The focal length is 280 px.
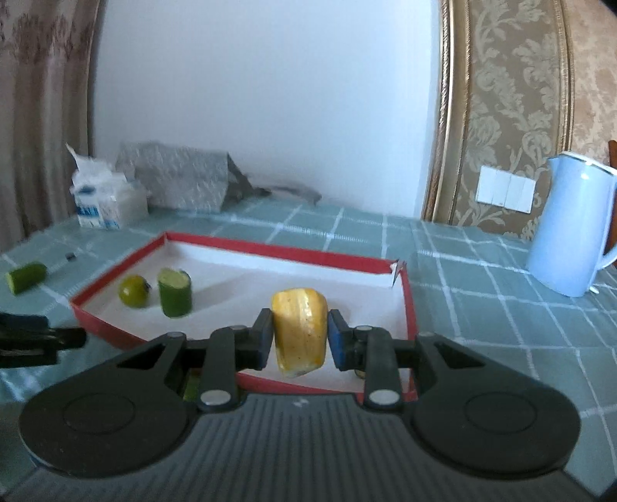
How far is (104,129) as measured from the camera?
0.89 metres

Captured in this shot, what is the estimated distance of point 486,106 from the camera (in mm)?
518

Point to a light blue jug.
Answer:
(567, 228)

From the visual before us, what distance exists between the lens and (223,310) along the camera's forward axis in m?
0.28

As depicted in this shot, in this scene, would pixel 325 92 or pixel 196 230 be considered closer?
pixel 196 230

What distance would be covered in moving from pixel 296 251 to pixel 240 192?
323mm

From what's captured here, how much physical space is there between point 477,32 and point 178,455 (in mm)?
818

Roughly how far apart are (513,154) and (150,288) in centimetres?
78.8

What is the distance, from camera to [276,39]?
65.5 cm

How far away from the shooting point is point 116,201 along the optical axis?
1.408 feet

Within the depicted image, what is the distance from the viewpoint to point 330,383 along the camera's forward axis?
210 millimetres

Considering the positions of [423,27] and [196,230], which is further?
[423,27]

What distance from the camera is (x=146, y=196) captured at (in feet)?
1.69

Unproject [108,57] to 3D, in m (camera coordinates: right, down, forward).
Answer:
(-0.761, -0.746, 0.770)

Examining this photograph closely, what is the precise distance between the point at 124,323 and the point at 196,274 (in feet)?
0.38

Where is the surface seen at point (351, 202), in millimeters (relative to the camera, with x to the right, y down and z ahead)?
(143, -117, 786)

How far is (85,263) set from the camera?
0.34 m

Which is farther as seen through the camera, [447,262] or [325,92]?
[325,92]
